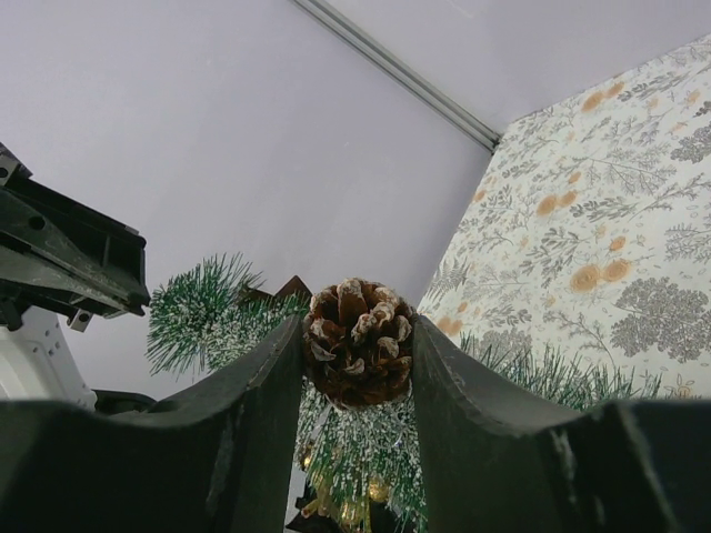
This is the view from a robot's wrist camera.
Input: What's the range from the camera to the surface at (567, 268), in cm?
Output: 57
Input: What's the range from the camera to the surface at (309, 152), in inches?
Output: 35
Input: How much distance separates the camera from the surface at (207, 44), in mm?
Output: 823
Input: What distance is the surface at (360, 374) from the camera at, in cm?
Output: 13
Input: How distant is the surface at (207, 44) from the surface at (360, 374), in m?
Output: 0.88
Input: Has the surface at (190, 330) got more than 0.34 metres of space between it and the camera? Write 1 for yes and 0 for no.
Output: 0
